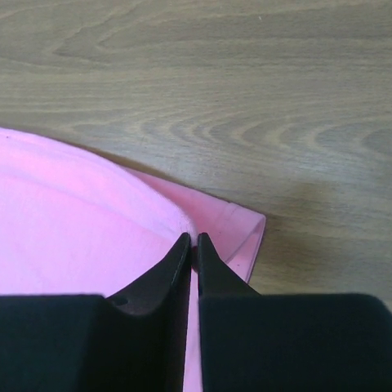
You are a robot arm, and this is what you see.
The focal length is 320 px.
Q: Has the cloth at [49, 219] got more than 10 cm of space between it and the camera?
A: yes
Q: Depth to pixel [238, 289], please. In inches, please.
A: 3.3
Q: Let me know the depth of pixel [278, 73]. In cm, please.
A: 20.2
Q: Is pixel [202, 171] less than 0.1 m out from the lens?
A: no
